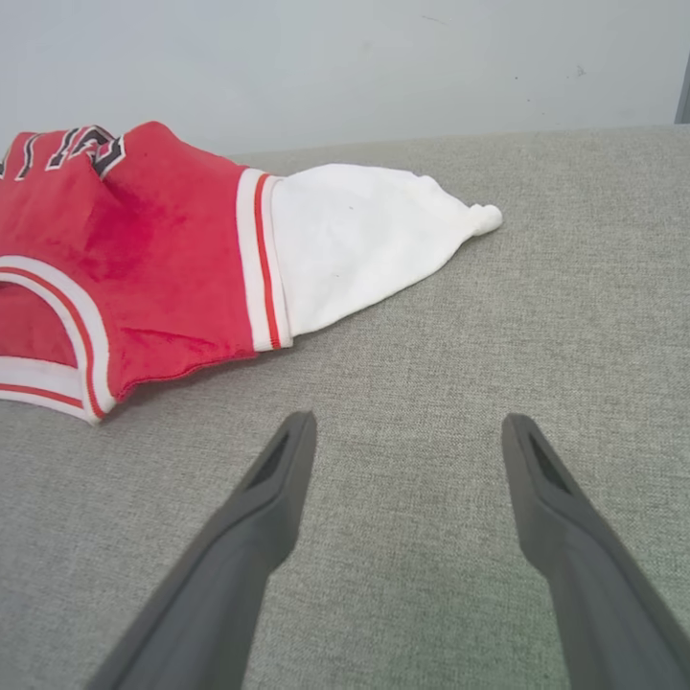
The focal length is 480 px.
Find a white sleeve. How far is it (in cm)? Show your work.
Position in the image: (371, 226)
Edges: (278, 261), (460, 202)
Span in pixels = sqrt((460 - 278)**2 + (261 - 202)**2) = 191 px
True span ~ 10.0 cm
Depth = focal length * true span / span in pixels = 480 * 10.0 / 191 = 25.1 cm
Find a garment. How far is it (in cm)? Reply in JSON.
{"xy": [137, 262], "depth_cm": 23.9}
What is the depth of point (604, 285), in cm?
21.1
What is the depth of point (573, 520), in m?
0.080
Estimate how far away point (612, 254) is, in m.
0.222
